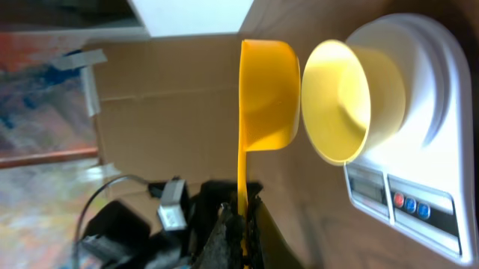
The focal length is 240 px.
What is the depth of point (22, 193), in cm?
91.5
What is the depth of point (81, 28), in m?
0.880
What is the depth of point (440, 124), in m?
0.191
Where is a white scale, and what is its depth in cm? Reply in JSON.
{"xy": [409, 178], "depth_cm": 22.9}
